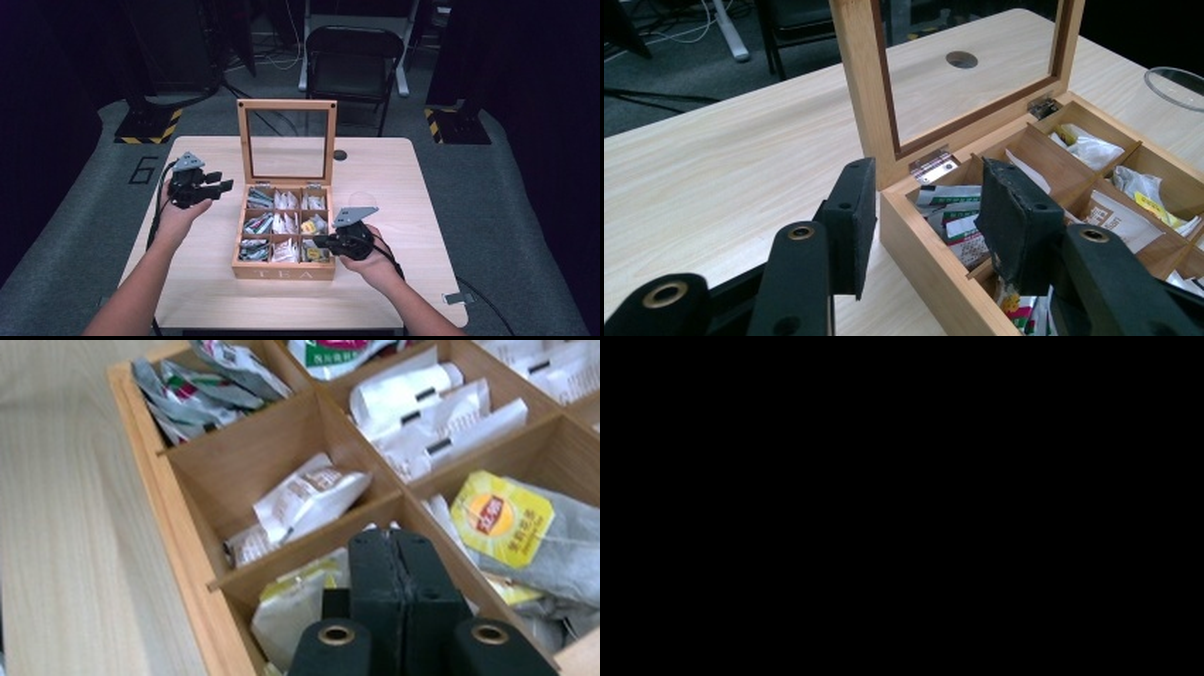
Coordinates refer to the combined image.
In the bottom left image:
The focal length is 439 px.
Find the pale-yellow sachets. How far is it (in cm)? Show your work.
Pixel: (294, 600)
Edge pixels: (262, 646), (333, 552)
Apparent size = √((333 − 262)² + (646 − 552)²) = 118 px
Physical size ≈ 3.8 cm
Depth = focal length × physical size / apparent size = 439 × 3.8 / 118 = 14.1 cm
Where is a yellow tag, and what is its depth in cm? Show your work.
Pixel: (526, 530)
Edge pixels: (456, 497), (541, 539)
Apparent size = √((541 − 456)² + (539 − 497)²) = 95 px
Physical size ≈ 3.2 cm
Depth = focal length × physical size / apparent size = 439 × 3.2 / 95 = 14.8 cm
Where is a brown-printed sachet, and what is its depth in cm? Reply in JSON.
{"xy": [310, 500], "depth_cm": 16.9}
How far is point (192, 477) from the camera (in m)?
0.187
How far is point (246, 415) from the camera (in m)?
0.182
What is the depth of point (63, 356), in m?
0.373
